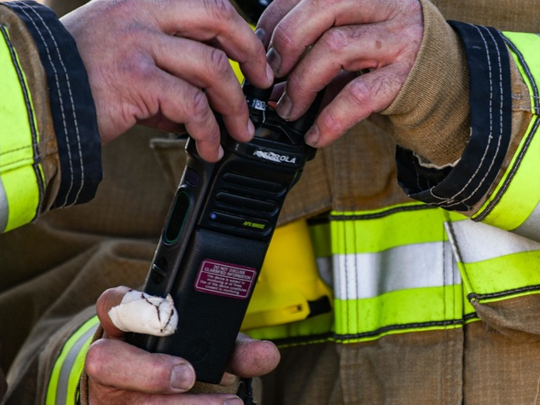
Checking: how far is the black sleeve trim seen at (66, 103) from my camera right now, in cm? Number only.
94

